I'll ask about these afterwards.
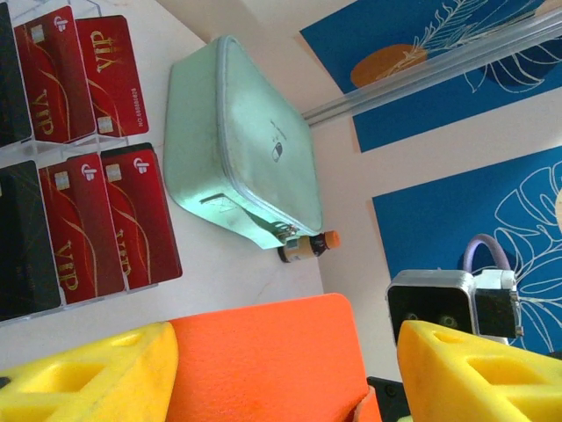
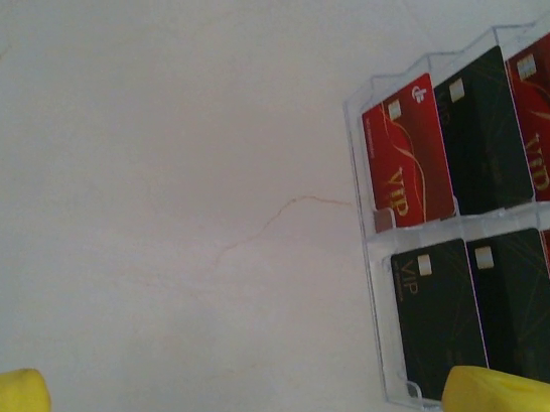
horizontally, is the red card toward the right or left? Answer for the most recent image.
Right.
